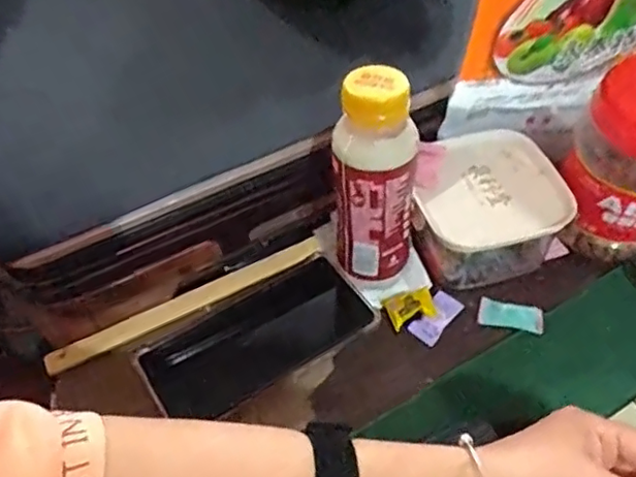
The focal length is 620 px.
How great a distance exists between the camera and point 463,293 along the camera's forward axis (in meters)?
0.480

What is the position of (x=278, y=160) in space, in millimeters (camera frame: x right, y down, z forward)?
(-28, -55, 439)

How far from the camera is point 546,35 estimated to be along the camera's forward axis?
0.426 meters

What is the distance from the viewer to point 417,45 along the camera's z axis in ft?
2.422

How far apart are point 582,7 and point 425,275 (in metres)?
0.215

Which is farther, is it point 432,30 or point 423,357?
point 432,30

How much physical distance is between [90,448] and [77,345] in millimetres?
224

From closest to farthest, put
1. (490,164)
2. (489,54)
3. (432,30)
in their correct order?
(489,54) < (490,164) < (432,30)

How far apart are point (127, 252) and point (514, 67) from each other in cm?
30.2

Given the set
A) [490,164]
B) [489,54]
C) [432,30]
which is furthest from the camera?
[432,30]

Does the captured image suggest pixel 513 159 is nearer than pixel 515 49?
No

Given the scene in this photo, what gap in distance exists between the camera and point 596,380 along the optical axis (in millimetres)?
439

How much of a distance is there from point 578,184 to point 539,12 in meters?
0.131

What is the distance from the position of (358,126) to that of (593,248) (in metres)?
0.236

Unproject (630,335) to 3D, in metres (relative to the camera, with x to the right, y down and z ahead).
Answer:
(0.230, 0.071, 0.458)

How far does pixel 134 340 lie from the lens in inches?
18.20

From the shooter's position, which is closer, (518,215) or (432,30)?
(518,215)

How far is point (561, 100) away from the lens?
497 mm

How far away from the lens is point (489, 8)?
398 mm

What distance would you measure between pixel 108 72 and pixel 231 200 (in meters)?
0.206

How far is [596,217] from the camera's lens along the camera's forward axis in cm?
46.8

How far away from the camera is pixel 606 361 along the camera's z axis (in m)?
0.447

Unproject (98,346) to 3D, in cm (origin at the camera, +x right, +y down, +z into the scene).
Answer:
(-16.0, 7.9, 45.4)
